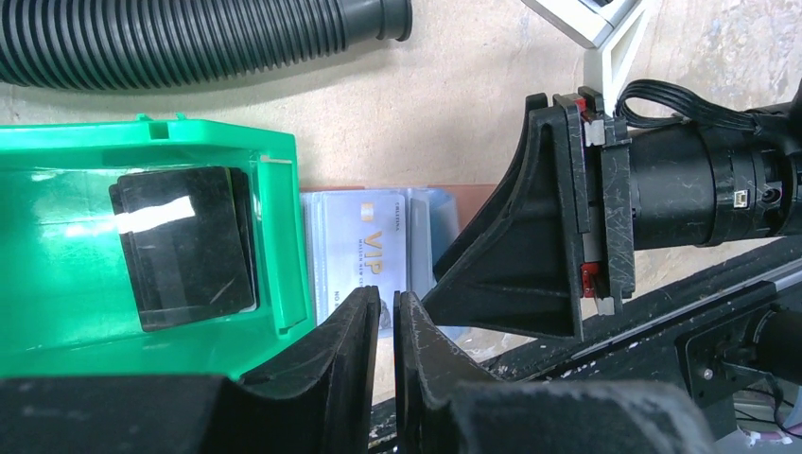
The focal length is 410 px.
The black corrugated hose located at column 78, row 44 has a depth from the camera of 18.7 centimeters.
Relative to the end effector, the black corrugated hose located at column 78, row 44 falls on the left.
